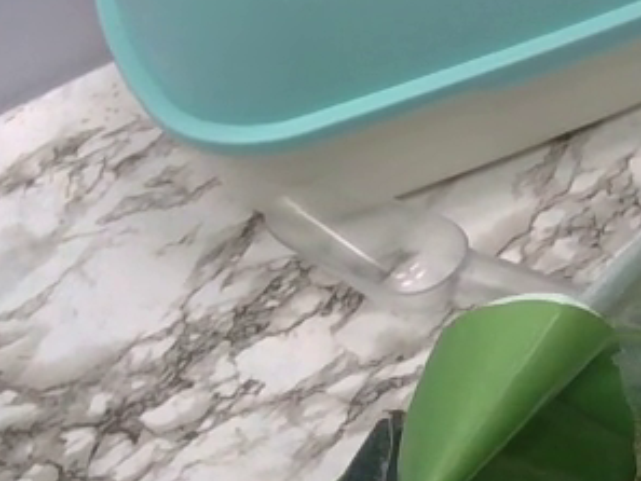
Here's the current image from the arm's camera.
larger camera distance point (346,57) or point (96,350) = Point (96,350)
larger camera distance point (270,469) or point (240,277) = Point (240,277)
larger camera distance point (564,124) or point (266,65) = Point (564,124)
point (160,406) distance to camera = 48.1 cm
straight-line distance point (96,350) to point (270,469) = 14.5 cm
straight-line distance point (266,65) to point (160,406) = 19.3 cm
